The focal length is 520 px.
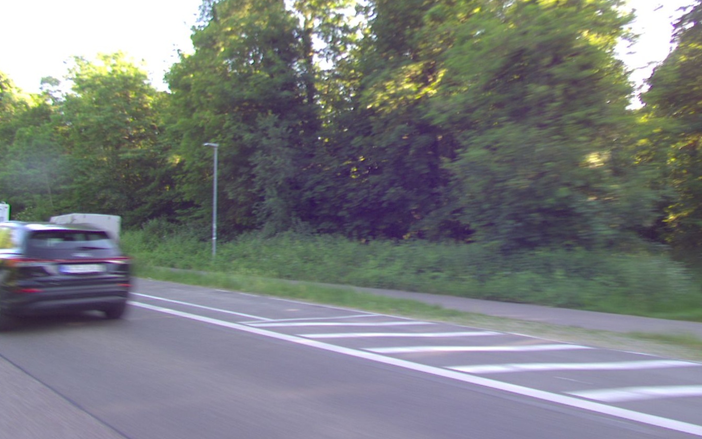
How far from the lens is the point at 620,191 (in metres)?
12.5

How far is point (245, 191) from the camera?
85.5 feet

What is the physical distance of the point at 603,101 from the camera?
14460mm

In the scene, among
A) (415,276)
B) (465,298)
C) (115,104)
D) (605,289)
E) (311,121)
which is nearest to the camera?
(605,289)

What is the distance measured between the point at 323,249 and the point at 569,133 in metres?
9.95

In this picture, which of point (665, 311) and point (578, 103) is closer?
point (665, 311)

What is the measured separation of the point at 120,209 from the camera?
38.5m

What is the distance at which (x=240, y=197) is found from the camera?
28.1 meters

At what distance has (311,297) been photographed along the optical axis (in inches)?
477

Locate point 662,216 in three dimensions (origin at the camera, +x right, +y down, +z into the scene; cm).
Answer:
(794, -8, 1253)

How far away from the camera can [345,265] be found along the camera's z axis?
58.4 ft

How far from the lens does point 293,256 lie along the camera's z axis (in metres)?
20.8

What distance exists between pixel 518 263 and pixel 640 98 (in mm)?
5421

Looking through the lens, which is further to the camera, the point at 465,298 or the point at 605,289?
the point at 465,298

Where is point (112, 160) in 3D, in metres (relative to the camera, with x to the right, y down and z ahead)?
(-16.46, -3.98, 37.77)

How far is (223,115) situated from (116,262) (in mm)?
25328

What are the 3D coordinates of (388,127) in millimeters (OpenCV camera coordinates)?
(1798, -4198, 24408)

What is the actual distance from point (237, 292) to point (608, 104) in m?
11.3

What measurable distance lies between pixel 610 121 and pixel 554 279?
4263 mm

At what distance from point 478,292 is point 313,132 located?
63.8 ft

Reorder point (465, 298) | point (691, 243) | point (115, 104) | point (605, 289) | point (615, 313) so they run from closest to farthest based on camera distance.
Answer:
point (615, 313), point (605, 289), point (465, 298), point (691, 243), point (115, 104)

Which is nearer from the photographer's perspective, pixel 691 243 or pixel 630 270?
pixel 630 270

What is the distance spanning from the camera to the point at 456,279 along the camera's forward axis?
1420 centimetres
